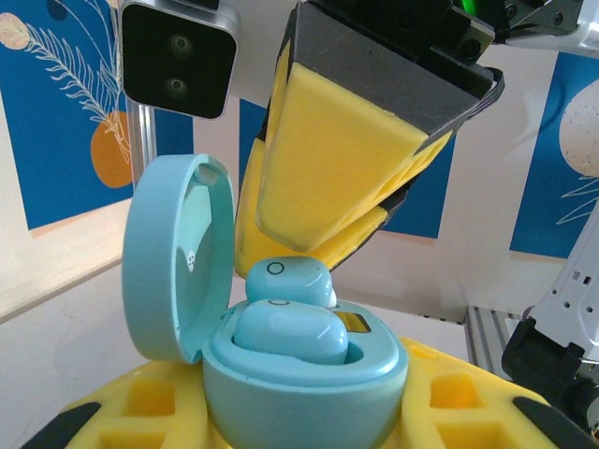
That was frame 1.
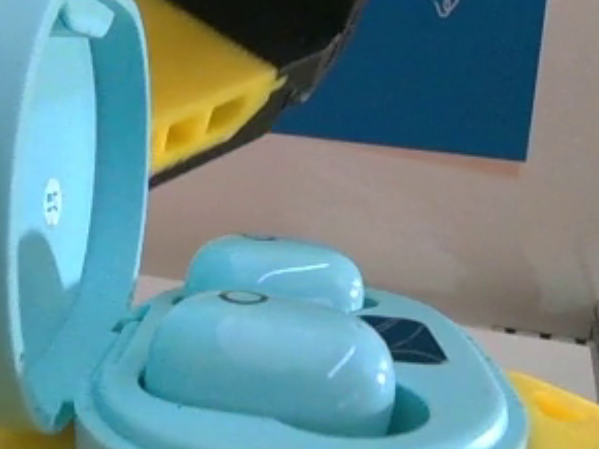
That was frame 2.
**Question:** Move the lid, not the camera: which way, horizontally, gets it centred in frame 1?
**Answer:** right

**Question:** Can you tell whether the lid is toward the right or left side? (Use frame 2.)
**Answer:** left

